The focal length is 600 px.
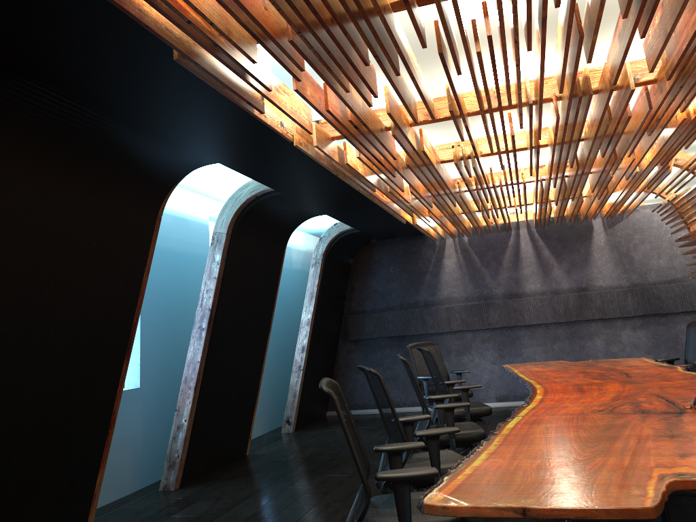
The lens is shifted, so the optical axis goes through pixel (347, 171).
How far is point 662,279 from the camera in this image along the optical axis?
981 centimetres

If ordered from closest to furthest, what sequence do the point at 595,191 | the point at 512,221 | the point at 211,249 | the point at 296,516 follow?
the point at 296,516 → the point at 211,249 → the point at 595,191 → the point at 512,221

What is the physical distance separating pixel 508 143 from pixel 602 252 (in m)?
5.18

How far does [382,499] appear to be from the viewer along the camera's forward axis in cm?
320

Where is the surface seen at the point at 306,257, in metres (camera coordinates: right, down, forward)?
(-0.87, 1.82, 12.58)

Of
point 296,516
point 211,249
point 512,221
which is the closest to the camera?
point 296,516

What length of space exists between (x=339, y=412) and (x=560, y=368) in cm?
509

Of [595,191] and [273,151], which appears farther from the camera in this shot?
[595,191]

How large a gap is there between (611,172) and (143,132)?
5.06 meters

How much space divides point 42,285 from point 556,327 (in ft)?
27.4

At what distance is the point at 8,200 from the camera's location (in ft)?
12.9

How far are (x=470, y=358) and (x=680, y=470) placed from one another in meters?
8.33

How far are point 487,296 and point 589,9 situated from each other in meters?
8.00

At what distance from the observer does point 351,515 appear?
309 centimetres

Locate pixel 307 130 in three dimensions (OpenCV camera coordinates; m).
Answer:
(-0.30, -0.30, 4.39)

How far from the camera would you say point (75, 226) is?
4.53m

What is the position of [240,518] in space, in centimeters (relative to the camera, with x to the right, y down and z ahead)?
(-91, 296, 507)

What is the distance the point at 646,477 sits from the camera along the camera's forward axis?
7.59 ft

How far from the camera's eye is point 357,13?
9.65 ft

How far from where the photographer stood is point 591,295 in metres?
10.0

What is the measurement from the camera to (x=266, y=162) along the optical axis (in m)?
5.53

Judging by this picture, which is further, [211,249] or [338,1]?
[211,249]
